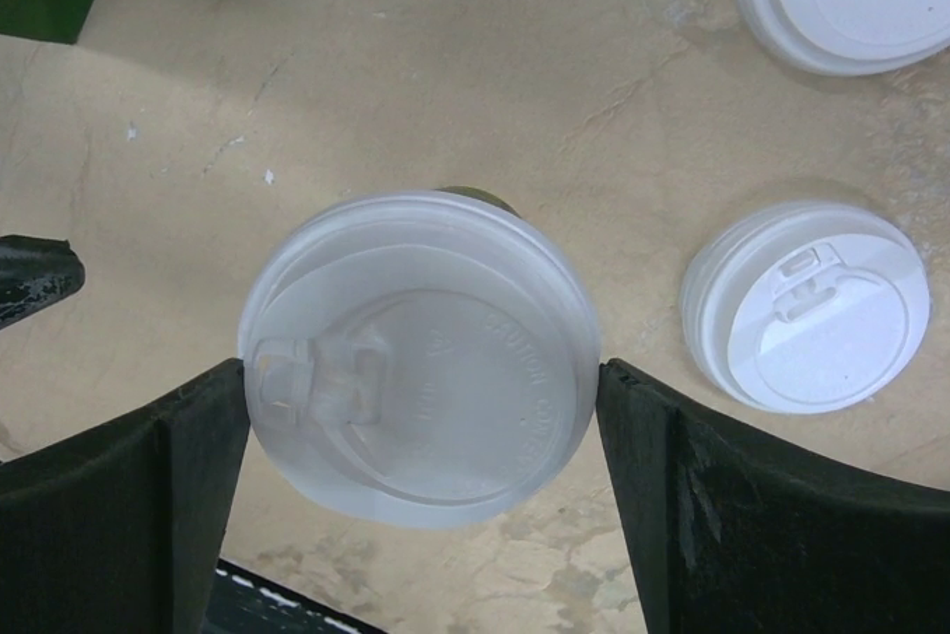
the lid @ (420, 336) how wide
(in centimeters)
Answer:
8.0 cm
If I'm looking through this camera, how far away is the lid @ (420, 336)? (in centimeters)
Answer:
13.3 cm
